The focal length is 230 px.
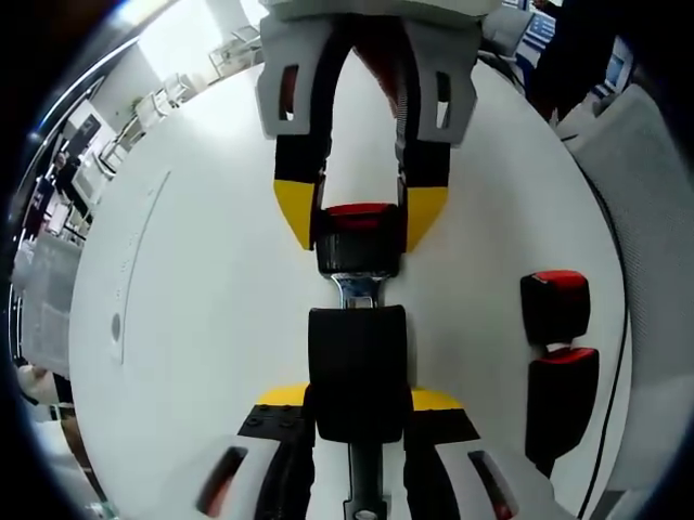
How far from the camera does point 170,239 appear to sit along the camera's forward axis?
0.183 m

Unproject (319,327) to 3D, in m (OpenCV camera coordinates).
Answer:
(-0.018, 0.024, 0.107)

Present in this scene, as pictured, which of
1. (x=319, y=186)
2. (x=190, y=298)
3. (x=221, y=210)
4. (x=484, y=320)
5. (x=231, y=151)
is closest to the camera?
(x=319, y=186)

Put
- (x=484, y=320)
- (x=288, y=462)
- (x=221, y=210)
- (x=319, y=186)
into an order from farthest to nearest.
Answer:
(x=221, y=210)
(x=484, y=320)
(x=319, y=186)
(x=288, y=462)

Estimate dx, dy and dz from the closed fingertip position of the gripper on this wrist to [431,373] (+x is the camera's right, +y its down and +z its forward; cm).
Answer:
(3.9, -0.2, 0.6)

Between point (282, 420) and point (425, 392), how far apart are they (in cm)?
6.1

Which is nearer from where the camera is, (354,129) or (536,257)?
(536,257)

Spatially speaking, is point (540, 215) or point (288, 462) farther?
point (540, 215)

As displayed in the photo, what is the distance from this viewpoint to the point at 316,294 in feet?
0.475

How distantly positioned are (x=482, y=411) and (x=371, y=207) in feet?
0.460

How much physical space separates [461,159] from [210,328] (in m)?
0.246

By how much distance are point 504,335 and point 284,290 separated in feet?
0.483

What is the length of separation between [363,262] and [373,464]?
0.375ft

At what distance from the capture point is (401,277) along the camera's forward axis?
141mm

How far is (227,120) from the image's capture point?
0.243 meters

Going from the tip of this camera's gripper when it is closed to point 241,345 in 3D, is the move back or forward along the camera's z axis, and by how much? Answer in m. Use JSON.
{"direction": "forward", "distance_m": 0.025}

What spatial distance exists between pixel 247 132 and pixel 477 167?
25.7 cm

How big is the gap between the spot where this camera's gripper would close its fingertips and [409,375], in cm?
2.7

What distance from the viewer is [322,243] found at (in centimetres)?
12.6

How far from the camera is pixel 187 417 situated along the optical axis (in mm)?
127

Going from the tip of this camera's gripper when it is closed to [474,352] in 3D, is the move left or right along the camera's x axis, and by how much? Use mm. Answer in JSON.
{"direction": "right", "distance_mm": 67}

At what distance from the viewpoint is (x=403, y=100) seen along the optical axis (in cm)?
7.5

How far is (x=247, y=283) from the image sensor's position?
15.4 cm

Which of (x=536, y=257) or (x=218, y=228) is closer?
(x=536, y=257)

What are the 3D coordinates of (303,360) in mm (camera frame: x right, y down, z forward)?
(-34, 52, 133)

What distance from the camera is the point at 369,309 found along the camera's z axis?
0.355 ft

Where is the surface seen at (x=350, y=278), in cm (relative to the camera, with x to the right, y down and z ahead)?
(-0.4, 0.1, 12.9)
